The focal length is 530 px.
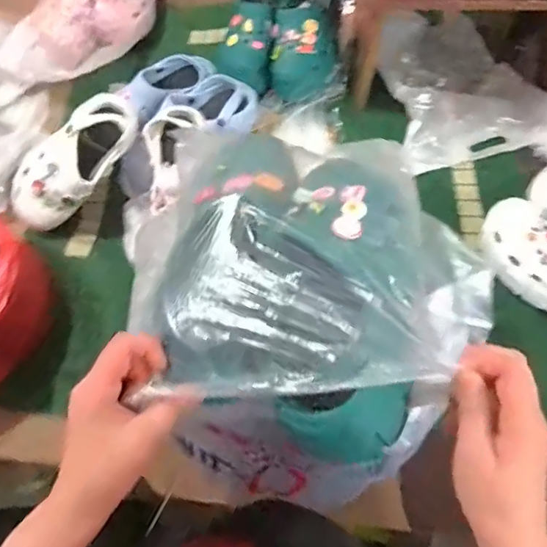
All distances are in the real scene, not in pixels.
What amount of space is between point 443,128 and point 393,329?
26.04 inches

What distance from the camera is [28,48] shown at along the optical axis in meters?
0.984

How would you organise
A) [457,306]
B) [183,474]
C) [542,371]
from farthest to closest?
[542,371] > [183,474] > [457,306]

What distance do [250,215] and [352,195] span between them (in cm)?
10.2

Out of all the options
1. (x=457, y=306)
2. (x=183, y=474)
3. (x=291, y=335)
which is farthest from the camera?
(x=183, y=474)

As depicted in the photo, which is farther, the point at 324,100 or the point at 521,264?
the point at 324,100

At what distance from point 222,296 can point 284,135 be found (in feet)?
1.740

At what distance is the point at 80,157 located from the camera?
0.837 metres

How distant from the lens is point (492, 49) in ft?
3.288

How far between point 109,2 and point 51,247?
1.785 ft

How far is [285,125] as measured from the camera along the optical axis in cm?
93.0

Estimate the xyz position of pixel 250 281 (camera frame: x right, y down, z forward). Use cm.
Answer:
(-1.7, 0.3, 42.0)

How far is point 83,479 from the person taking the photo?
16.11 inches

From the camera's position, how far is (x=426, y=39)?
40.04 inches

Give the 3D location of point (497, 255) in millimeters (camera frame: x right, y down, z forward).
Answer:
(347, -34, 821)

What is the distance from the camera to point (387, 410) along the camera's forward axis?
0.409 meters

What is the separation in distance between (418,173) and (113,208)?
1.789 feet

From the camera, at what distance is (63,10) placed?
3.254 ft

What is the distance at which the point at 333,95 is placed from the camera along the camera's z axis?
3.055ft

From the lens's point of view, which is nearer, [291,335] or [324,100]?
[291,335]

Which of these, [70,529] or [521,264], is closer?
[70,529]

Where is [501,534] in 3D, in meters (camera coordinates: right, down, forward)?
(0.146, 0.162, 0.378)

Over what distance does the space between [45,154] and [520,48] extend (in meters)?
0.897
